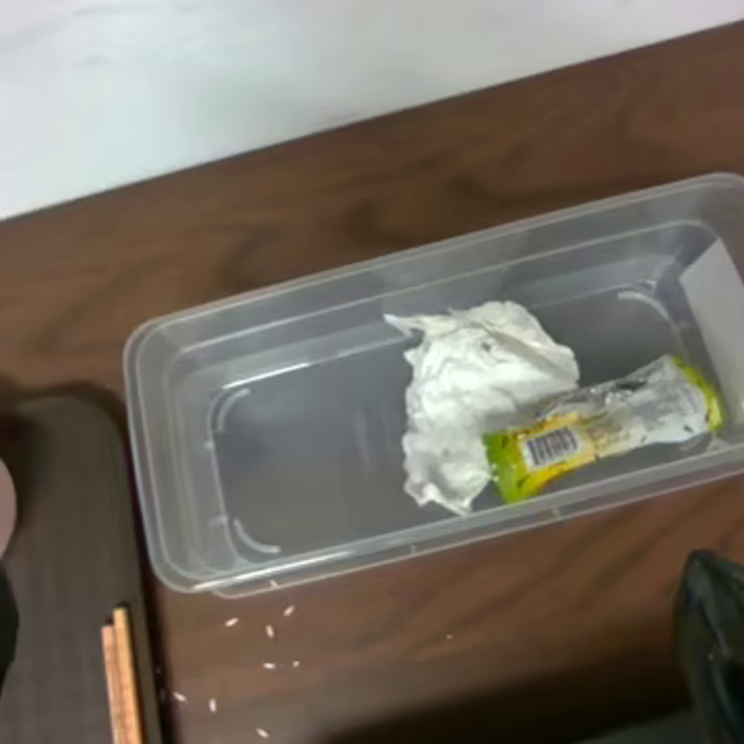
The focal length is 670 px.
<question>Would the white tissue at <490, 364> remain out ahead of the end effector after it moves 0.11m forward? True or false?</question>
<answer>true</answer>
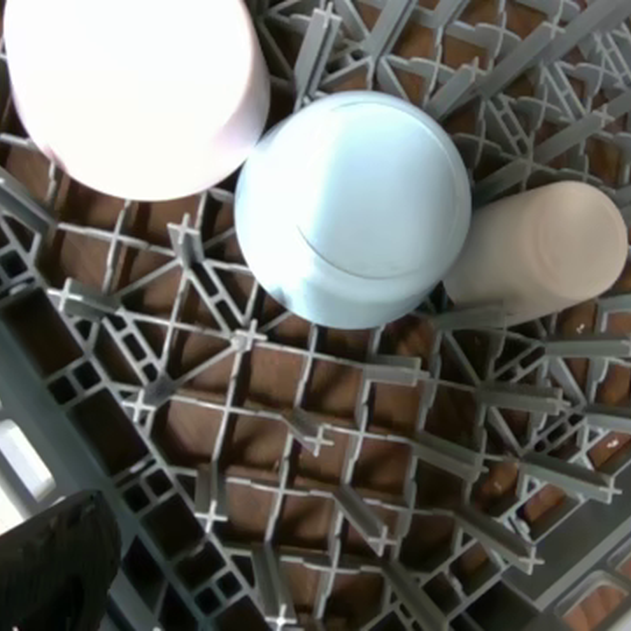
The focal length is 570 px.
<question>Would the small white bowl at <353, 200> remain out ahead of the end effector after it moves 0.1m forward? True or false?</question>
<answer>true</answer>
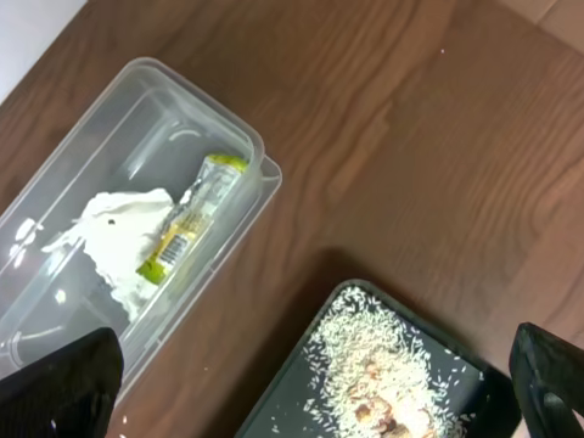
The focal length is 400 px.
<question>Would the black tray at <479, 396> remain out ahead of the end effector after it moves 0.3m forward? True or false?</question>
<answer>false</answer>
